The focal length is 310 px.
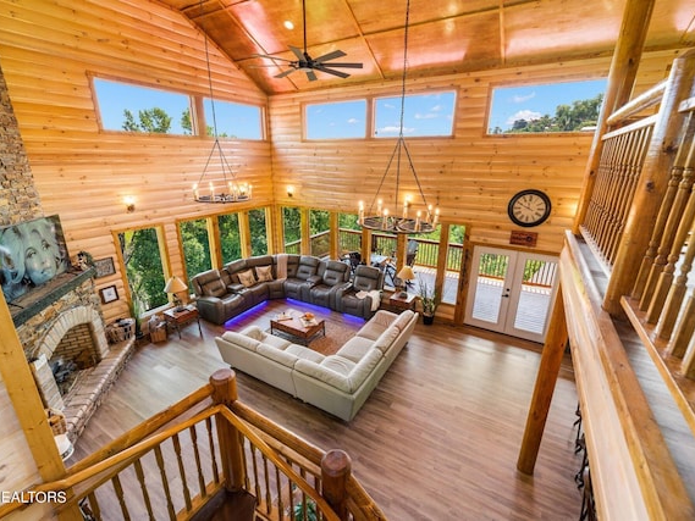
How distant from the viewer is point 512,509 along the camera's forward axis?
3356 millimetres

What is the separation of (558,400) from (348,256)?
19.2 ft

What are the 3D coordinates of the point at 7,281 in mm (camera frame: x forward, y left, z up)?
(3792, 4165, -257)

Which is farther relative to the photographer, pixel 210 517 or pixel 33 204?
pixel 33 204

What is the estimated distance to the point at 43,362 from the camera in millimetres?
4066

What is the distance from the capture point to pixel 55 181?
5.15 metres

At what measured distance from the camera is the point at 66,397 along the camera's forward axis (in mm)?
4498

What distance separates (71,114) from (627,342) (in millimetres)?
7524

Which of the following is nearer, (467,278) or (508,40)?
(508,40)

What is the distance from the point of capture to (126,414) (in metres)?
4.55

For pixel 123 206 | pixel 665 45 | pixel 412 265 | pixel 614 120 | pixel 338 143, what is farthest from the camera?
pixel 412 265

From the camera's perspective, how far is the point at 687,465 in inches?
35.8

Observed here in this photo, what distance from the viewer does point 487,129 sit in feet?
19.8

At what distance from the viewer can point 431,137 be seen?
655 cm

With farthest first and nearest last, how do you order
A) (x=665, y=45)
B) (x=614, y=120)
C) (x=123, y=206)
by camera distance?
1. (x=123, y=206)
2. (x=665, y=45)
3. (x=614, y=120)

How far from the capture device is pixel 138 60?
578cm

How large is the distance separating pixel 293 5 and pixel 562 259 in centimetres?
575

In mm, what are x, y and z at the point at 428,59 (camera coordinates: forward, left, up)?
(5941, -1537, 3837)

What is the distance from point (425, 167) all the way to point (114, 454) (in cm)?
659

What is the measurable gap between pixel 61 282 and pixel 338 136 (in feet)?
20.1

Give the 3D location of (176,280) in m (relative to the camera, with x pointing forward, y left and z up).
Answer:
(6.28, 3.46, -0.40)

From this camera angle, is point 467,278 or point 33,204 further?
point 467,278

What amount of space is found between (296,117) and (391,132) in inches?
107
